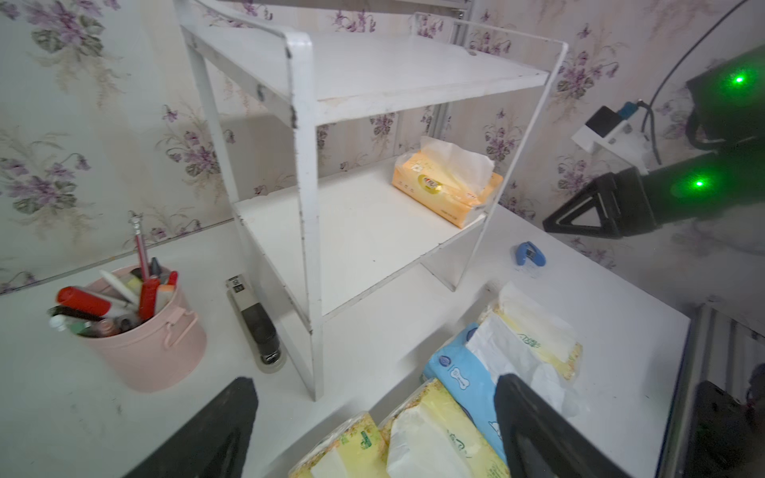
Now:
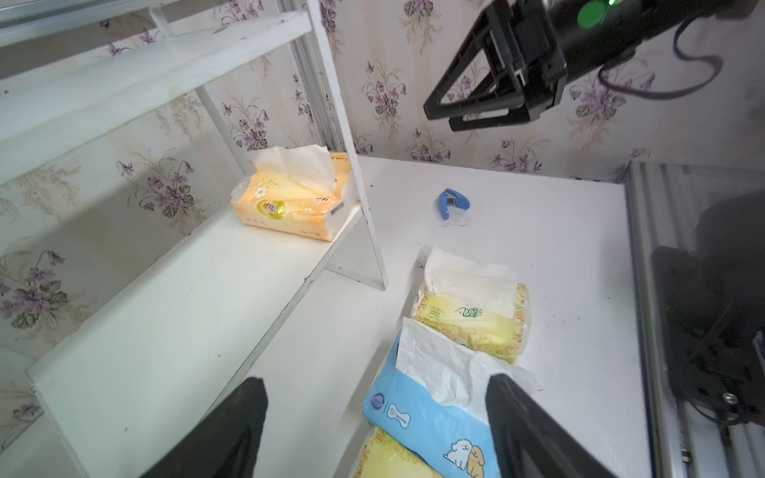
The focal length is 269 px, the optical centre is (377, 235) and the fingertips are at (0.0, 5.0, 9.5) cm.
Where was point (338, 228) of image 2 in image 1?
[469, 222]
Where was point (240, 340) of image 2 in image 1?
[387, 259]
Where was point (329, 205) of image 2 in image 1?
[475, 202]
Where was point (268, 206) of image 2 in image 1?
[428, 181]
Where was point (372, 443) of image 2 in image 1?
[431, 387]
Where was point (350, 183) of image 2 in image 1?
[492, 195]
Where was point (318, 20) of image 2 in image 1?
[550, 80]
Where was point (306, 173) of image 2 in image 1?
[462, 172]
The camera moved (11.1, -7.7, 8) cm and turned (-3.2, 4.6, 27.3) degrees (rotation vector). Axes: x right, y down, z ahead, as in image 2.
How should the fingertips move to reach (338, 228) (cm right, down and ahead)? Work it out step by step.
Same point in image 1: (469, 222)
Lens distortion: small
Without the rotation = (469, 222) rotated by (3.2, -4.6, -27.3) degrees = (428, 173)
Shift in x = 428 - 338 = 90 px
Pixels from centre = 428 - 377 = 51 px
Depth = (focal length × move right - pixels from centre × move ahead) / shift = (269 × 11.1 - 51 × 8) / 90 = (2985.9 - 408) / 90 = 2577.9 / 90 = 28.6 cm
Right of the camera = (x - centre x) × depth / focal length = (338 - 377) × 28.6 / 269 = -4.1 cm
Down from the camera = (y - centre y) × depth / focal length = (228 - 235) × 28.6 / 269 = -0.7 cm
Offset = (right, down, depth) - fingertips = (-4.1, -0.7, 28.6) - (0.0, 5.0, 9.5) = (-4.1, -5.7, 19.1) cm
Between the fingers? no
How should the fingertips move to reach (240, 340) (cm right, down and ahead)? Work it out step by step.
Same point in image 1: (387, 259)
Lens distortion: small
Without the rotation = (387, 259) rotated by (3.2, -4.6, -27.3) degrees = (373, 242)
Shift in x = 373 - 240 = 133 px
Pixels from centre = 373 - 377 = -4 px
Depth = (focal length × move right - pixels from centre × move ahead) / shift = (269 × 11.1 - (-4) × 8) / 133 = (2985.9 - (-32)) / 133 = 3017.9 / 133 = 22.7 cm
Right of the camera ≈ -11.6 cm
Down from the camera ≈ 8.3 cm
Offset = (right, down, depth) - fingertips = (-11.6, 8.3, 22.7) - (0.0, 5.0, 9.5) = (-11.6, 3.3, 13.2) cm
Between the fingers? no
